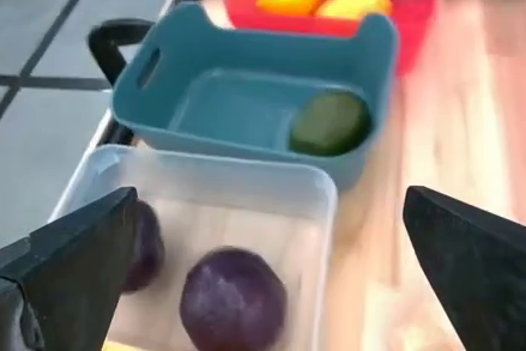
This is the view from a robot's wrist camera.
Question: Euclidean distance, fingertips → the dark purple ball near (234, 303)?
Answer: 14.0 centimeters.

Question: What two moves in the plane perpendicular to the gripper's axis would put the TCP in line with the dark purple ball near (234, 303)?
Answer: 1.1 centimeters left; 11.2 centimeters down.

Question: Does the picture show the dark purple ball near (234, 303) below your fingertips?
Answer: Yes.

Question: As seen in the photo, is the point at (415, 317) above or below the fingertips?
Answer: Below.

